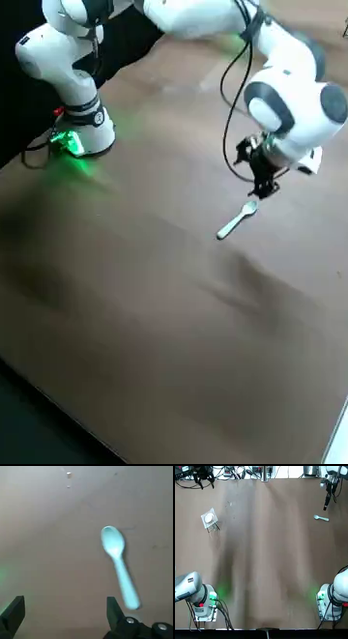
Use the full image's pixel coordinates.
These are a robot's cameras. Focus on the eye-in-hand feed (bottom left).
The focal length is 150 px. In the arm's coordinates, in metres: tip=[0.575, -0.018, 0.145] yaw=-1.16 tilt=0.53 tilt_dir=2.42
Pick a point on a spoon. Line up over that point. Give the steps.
Spoon: pixel (119, 564)
Where the gripper would land: (107, 553)
Offset right in the picture ≈ 0.024 m
Offset up in the picture ≈ -0.015 m
Picture right, in the arm's axes = (cos(yaw), sin(yaw)) = (cos(-1.16), sin(-1.16)) = (0.399, -0.917)
Picture up, in the arm's axes = (-sin(yaw), cos(yaw)) = (0.917, 0.399)
Move = offset right × picture right + offset up × picture up = 0.024 × (0.399, -0.917) + (-0.015) × (0.917, 0.399) = (-0.004, -0.028) m
New position = tip + move = (0.575, -0.018) + (-0.004, -0.028) = (0.571, -0.046) m
Length of the move = √((-0.004)² + (-0.028)²) = 0.028 m
Lined up before moving (within 0.02 m)? 0.028 ≥ 0.02, so no
